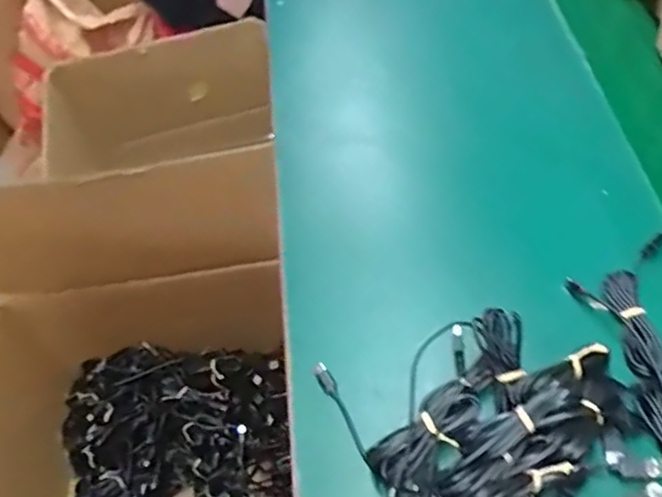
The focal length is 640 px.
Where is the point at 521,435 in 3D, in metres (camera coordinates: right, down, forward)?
(0.129, 0.127, 0.426)

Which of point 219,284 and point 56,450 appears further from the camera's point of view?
point 56,450

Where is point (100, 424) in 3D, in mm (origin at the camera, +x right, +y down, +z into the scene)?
(-327, 251, 935)

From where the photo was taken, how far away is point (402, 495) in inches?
17.14

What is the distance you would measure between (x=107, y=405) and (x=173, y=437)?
10.5 centimetres

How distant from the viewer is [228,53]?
1080 mm

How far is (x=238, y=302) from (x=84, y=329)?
0.217 meters

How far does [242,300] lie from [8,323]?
30.9 centimetres

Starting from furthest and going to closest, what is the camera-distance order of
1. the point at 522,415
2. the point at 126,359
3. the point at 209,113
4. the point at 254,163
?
the point at 209,113 → the point at 126,359 → the point at 254,163 → the point at 522,415

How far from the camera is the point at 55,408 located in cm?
97.7

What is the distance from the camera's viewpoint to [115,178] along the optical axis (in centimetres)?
74.5

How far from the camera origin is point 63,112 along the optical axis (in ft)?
3.611

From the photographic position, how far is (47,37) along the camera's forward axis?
4.391ft

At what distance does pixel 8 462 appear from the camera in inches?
38.13

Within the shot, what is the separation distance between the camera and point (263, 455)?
0.915m

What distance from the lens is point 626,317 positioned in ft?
1.613

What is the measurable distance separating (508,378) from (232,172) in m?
0.432

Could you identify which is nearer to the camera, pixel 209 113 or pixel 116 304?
pixel 116 304

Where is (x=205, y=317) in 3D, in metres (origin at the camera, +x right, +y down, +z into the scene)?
(-0.182, 0.100, 0.950)

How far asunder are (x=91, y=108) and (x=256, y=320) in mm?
463

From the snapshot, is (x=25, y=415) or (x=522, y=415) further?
(x=25, y=415)

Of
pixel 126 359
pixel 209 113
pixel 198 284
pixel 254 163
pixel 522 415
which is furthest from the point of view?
pixel 209 113

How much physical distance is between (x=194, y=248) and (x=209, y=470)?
1.084 feet
